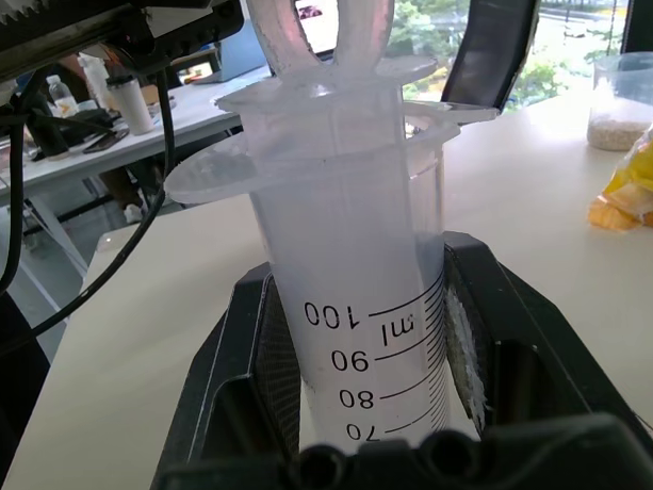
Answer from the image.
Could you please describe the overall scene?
A black gripper holds a large translucent syringe, whose printed numbers appear upside down, over a pale tabletop. A clear container and a yellow and orange package are on the right, while another table with bottles and assorted items stands in the background on the left. Greenery is visible through the windows behind a dark chair.
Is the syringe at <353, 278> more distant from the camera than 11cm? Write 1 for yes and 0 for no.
0
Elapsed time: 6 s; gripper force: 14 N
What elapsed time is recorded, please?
6 s
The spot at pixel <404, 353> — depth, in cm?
7.6cm
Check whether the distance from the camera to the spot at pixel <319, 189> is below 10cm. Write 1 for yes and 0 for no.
1
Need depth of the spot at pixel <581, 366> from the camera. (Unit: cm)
6.1cm
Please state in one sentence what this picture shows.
The picture shows a large translucent plastic syringe with millilitre markings held between the black jaws of a gripper above a pale table.
